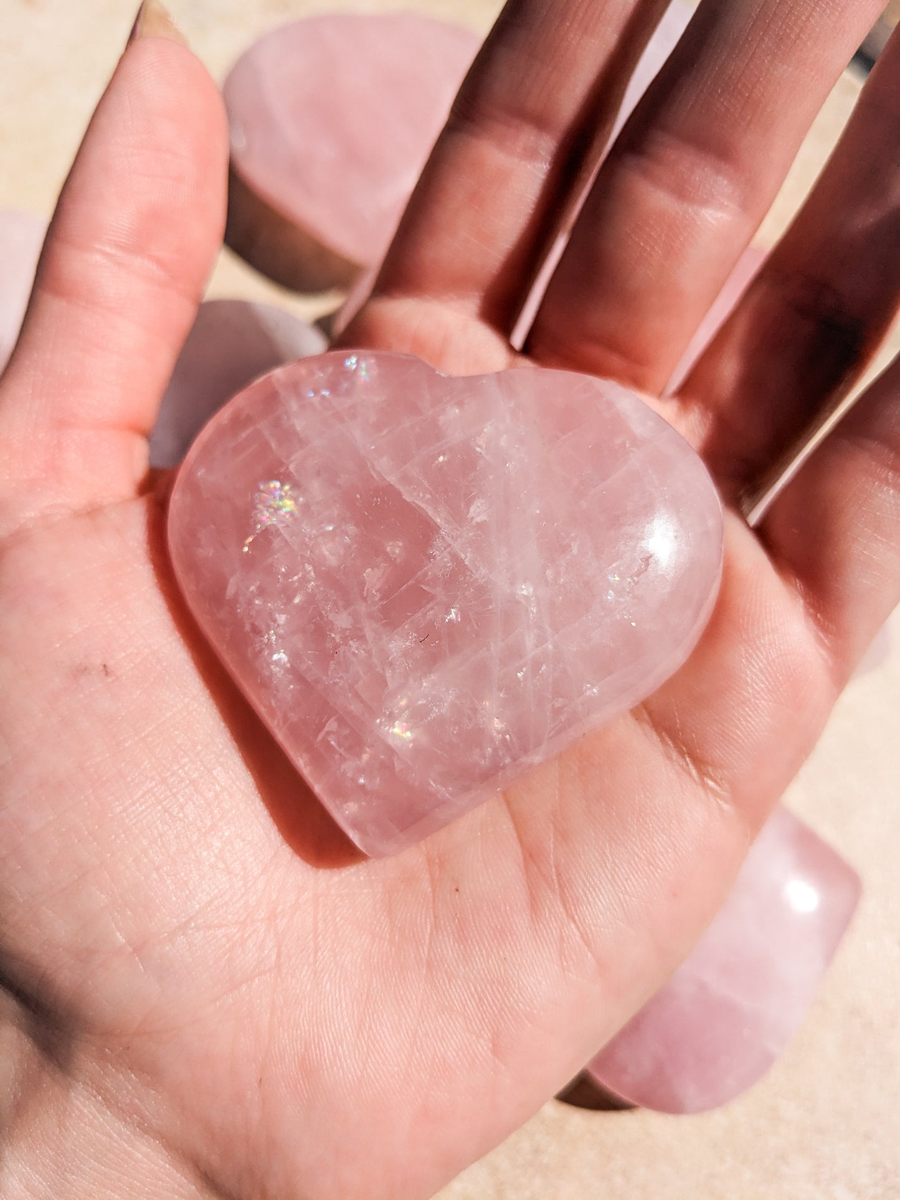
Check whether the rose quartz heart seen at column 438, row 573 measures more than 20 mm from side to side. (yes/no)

yes

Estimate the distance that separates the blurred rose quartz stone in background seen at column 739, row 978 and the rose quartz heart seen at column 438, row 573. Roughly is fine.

approximately 82 mm

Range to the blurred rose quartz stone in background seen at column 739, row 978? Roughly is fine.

approximately 196 mm

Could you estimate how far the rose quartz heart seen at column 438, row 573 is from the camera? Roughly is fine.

approximately 154 mm

